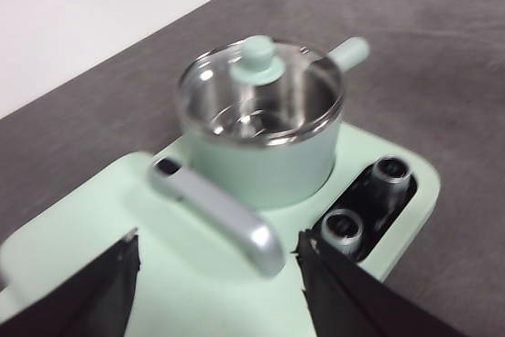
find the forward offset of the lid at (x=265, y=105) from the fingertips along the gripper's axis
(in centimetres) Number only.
33.1

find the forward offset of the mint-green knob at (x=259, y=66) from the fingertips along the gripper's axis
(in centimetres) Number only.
26.3

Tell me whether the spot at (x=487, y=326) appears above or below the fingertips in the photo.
below

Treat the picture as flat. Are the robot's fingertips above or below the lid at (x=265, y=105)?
below

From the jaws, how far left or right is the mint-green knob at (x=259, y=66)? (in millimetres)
right 35

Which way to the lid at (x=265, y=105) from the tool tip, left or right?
right

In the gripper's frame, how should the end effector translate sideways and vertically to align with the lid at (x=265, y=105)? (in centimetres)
right 4.9, down 4.6

